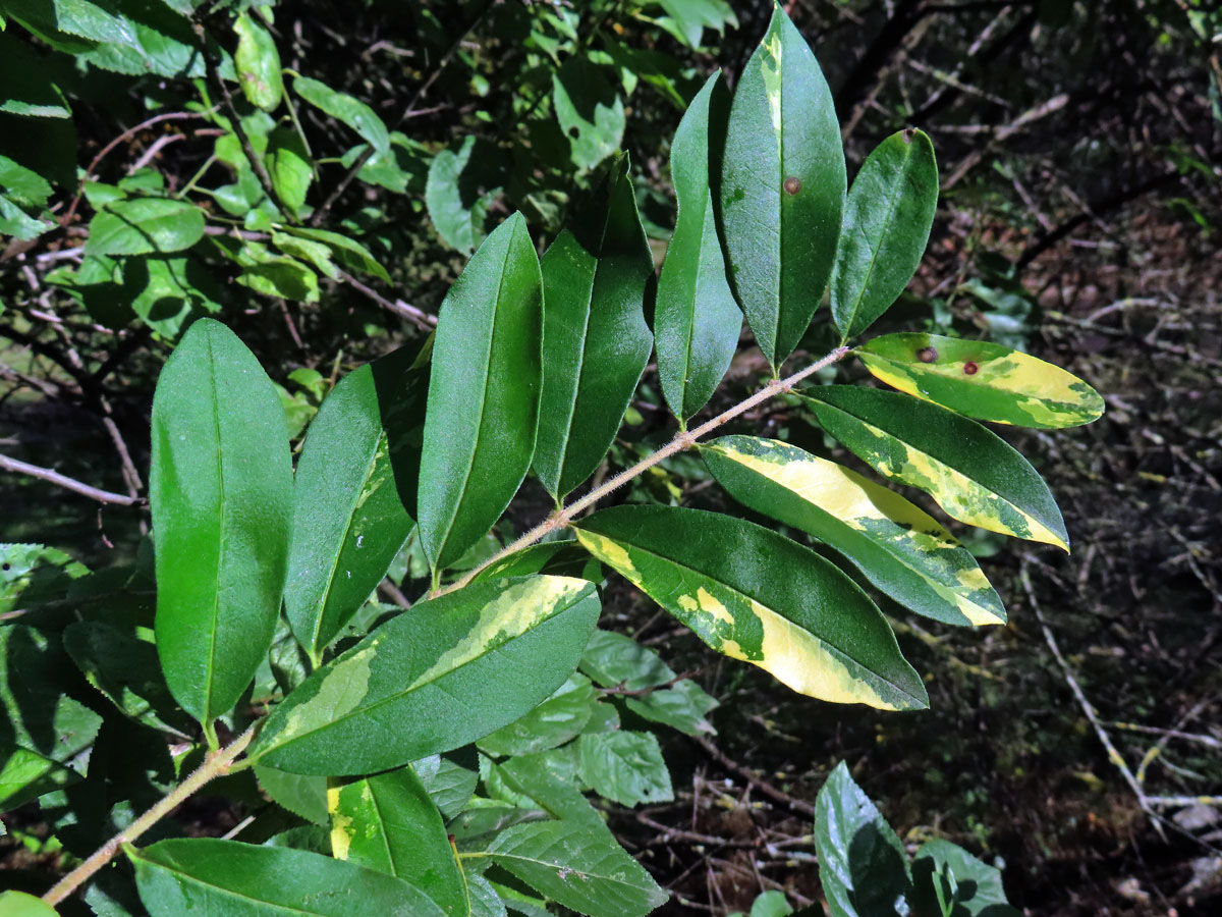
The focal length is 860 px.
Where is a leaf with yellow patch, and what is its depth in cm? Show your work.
Pixel: (433, 679)
Endpoints: (252, 759), (597, 600)
Size in the image = √((597 − 252)² + (759 − 600)²) = 380 px
Physical size ≈ 4.5 cm
Depth = focal length × physical size ÷ size in the image = 860 × 4.5 ÷ 380 = 10.2 cm
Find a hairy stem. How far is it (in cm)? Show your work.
Pixel: (647, 465)
Endpoints: (430, 593), (844, 347)
Size in the image = √((844 − 430)² + (593 − 347)²) = 482 px
Physical size ≈ 7.0 cm
Depth = focal length × physical size ÷ size in the image = 860 × 7.0 ÷ 482 = 12.5 cm
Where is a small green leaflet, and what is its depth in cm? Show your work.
Pixel: (215, 516)
Endpoints: (215, 322), (215, 717)
Size in the image = 717 − 322 = 395 px
Physical size ≈ 4.8 cm
Depth = focal length × physical size ÷ size in the image = 860 × 4.8 ÷ 395 = 10.5 cm
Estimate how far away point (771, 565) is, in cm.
11.3
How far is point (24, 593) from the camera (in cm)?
16.1
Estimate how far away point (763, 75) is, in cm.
12.2
